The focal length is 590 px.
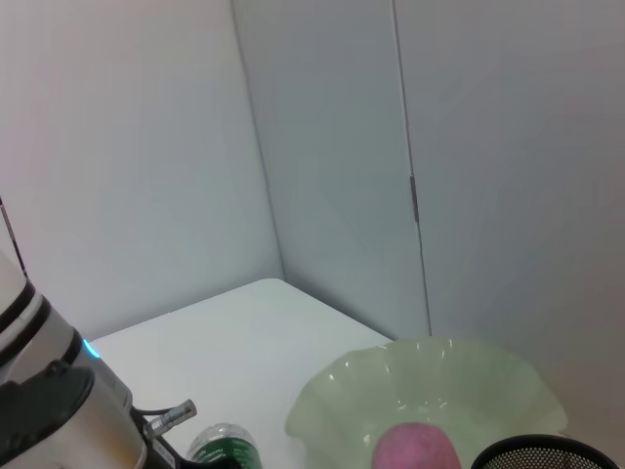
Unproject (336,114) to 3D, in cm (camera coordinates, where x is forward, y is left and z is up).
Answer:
(66.7, -2.0, 13.7)

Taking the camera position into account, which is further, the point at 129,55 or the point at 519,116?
the point at 129,55

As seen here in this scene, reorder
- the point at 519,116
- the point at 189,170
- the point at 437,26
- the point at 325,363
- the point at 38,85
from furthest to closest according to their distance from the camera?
the point at 189,170, the point at 38,85, the point at 325,363, the point at 437,26, the point at 519,116

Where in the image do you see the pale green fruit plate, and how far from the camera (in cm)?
[430, 391], 56.1 cm

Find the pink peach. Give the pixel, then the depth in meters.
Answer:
(417, 449), 0.426 meters

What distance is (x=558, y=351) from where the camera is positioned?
0.47 m

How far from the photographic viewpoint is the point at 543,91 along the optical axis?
0.41 m

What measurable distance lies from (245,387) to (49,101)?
44.2cm

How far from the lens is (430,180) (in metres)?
0.55

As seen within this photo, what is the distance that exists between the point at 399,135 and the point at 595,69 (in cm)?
22.0

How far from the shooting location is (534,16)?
0.40m

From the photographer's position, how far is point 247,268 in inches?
37.46

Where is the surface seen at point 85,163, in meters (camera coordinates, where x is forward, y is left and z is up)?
(0.799, 0.313, 0.097)

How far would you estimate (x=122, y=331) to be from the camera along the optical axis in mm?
847

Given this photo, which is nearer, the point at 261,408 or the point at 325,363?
the point at 261,408

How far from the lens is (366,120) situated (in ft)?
2.02

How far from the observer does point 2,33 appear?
28.31 inches

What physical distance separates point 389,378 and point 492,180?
214mm

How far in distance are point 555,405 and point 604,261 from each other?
12.5 centimetres
